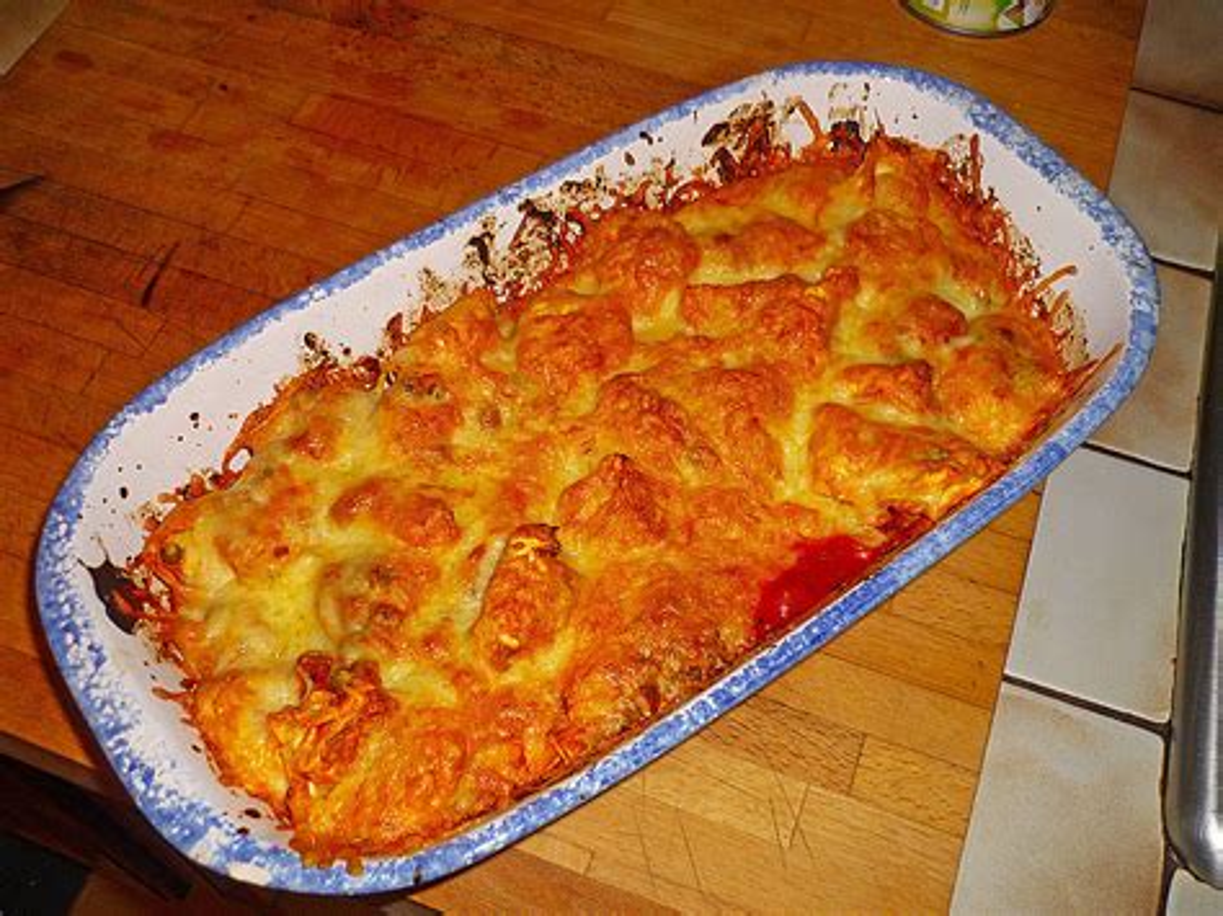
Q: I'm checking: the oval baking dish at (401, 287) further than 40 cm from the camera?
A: yep
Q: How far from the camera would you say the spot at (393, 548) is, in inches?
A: 23.4
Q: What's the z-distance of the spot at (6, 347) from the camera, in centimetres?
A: 70.3
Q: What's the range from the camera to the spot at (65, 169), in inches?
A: 29.8
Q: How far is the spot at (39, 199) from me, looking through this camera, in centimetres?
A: 74.6
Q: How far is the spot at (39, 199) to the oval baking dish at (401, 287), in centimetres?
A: 19.3
